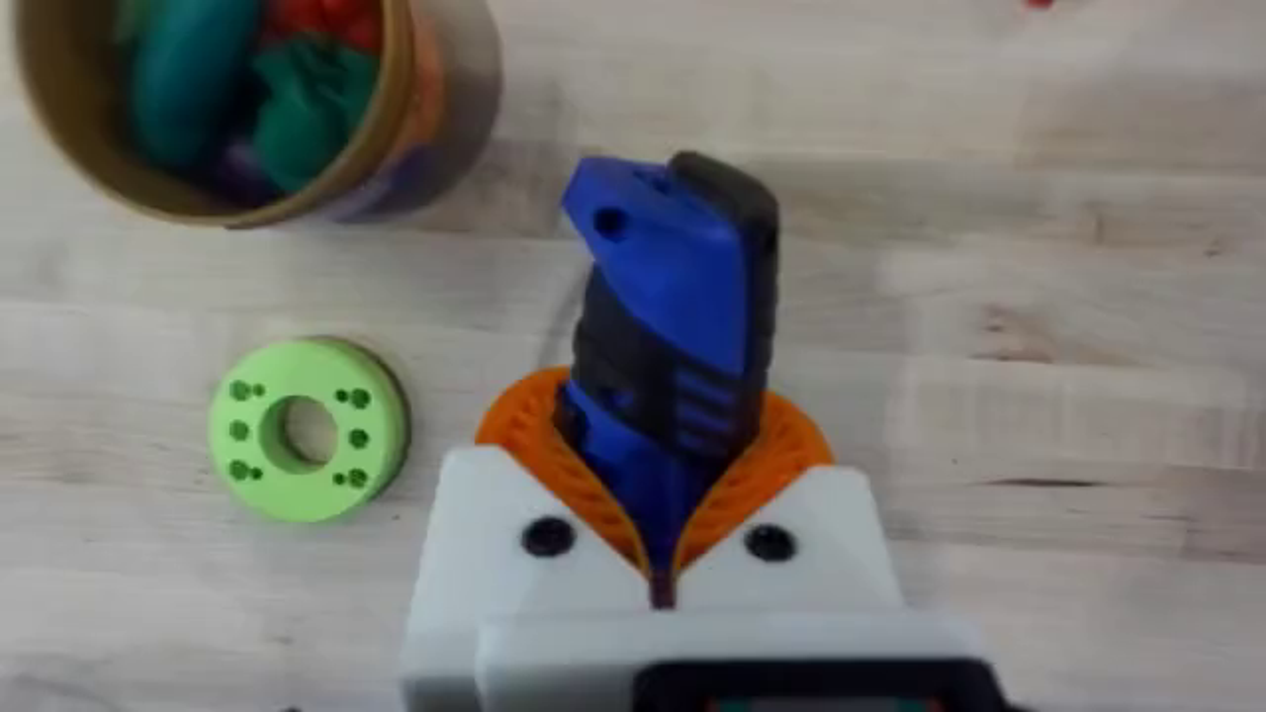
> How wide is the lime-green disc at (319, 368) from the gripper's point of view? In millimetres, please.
91 millimetres.
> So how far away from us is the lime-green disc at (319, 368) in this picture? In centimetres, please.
33.7 centimetres.
